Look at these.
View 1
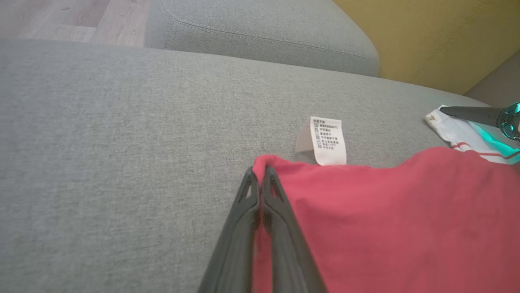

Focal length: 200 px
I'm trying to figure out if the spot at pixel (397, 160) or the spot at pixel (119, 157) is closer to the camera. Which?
the spot at pixel (119, 157)
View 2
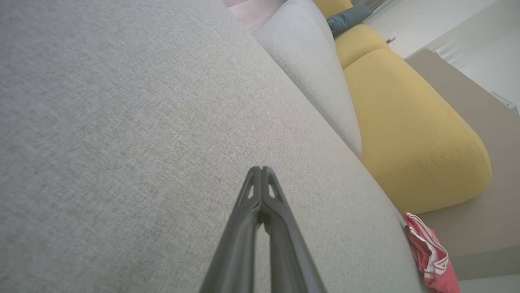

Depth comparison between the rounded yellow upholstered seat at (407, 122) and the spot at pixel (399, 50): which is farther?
the spot at pixel (399, 50)
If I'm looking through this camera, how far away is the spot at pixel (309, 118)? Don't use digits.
thirty-seven centimetres
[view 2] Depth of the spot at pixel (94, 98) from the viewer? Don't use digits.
thirteen centimetres
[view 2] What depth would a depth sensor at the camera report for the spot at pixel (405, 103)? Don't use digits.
eighty-five centimetres
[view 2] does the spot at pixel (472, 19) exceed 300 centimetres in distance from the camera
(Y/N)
N
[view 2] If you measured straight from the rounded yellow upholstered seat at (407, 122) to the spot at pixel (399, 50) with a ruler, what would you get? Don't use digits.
one hundred forty-three centimetres
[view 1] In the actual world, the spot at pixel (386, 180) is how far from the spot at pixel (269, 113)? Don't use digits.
eleven centimetres
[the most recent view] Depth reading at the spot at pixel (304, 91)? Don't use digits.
sixty-one centimetres
